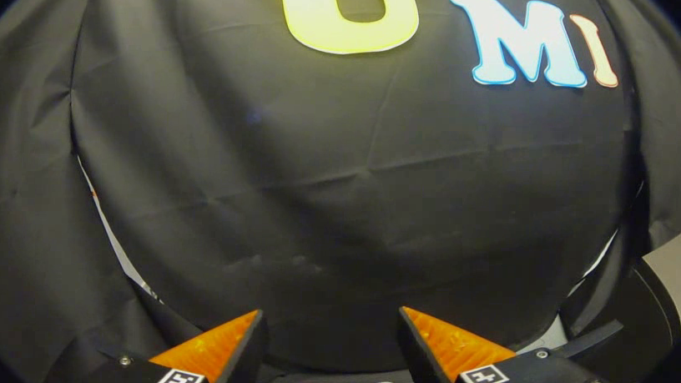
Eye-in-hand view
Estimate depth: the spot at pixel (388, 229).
60.8cm
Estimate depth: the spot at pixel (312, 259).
60.9cm
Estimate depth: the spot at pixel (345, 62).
48.7cm
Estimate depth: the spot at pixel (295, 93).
48.9cm
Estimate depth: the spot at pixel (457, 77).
51.3cm
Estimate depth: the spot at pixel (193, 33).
39.4cm
